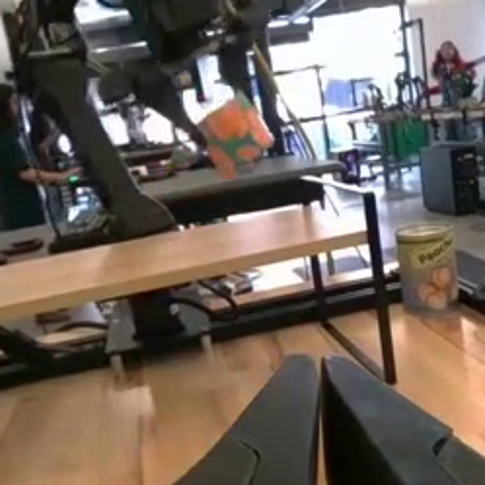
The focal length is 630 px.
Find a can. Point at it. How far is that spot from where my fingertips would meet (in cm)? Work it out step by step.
Where the fingertips would meet: pixel (326, 377), depth ≈ 10.9 cm
Can: pixel (427, 238), depth ≈ 71.9 cm
Ahead = object depth - fingertip depth = 71.9 - 10.9 = 61.0 cm
Right of the fingertips ≈ 17.5 cm
Down from the fingertips ≈ -5.4 cm
Total distance = √(ahead² + right² + down²) = √(61.0² + 17.5² + (-5.4)²) = 63.7 cm
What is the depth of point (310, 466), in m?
0.067
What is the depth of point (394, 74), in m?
5.000
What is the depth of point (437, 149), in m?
5.091
